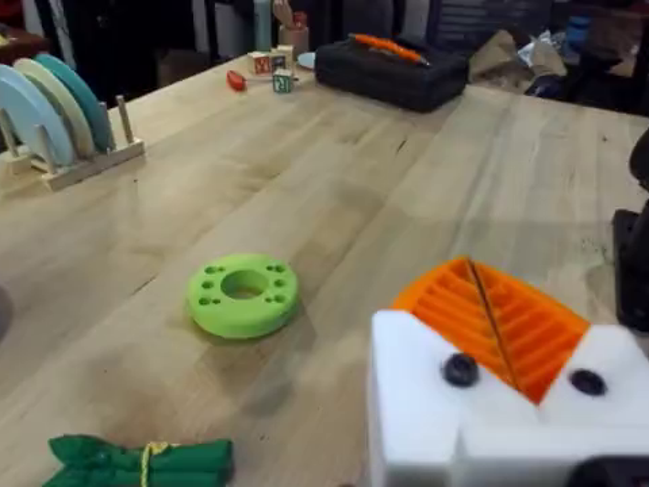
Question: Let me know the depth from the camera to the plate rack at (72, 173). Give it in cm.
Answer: 56.4 cm.

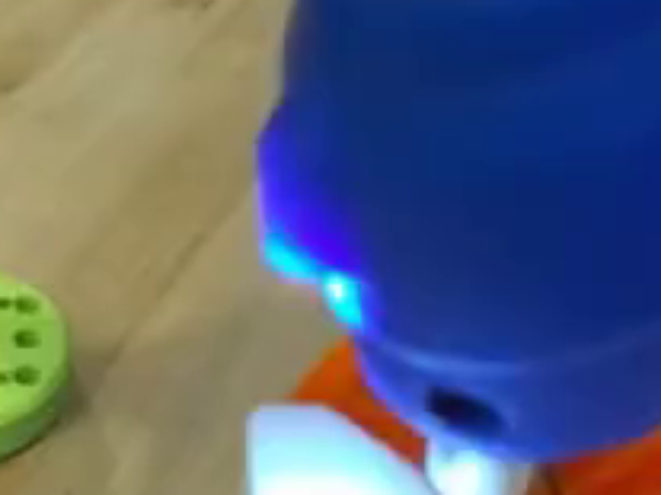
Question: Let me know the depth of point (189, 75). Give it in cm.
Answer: 61.2 cm.

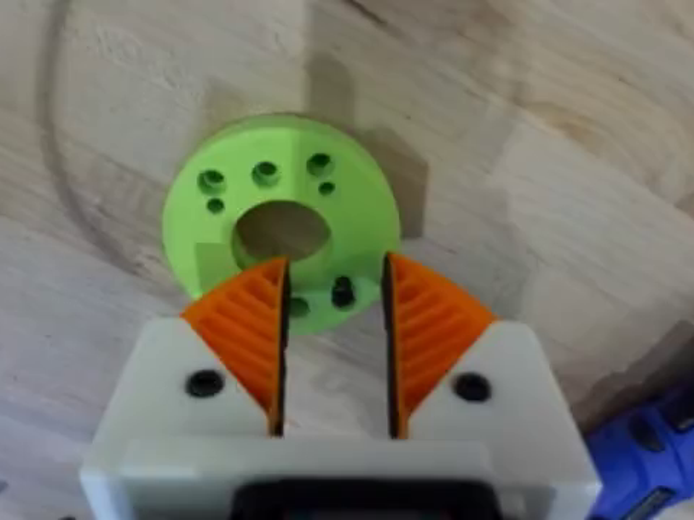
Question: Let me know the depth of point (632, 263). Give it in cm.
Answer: 23.4 cm.

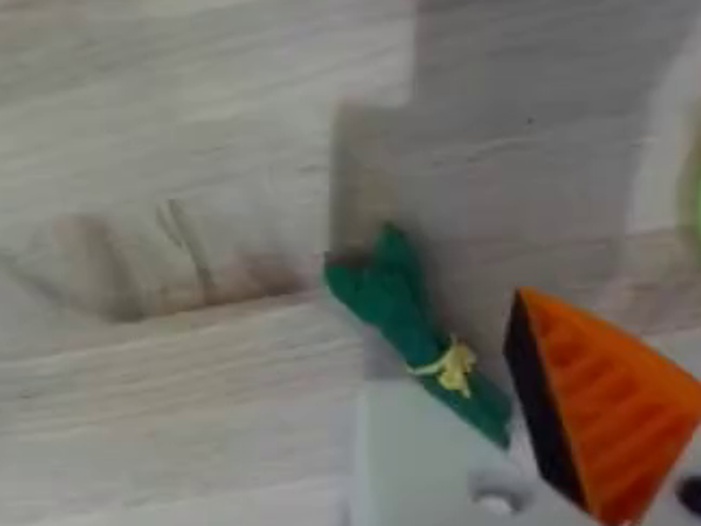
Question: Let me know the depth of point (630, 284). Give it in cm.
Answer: 31.6 cm.

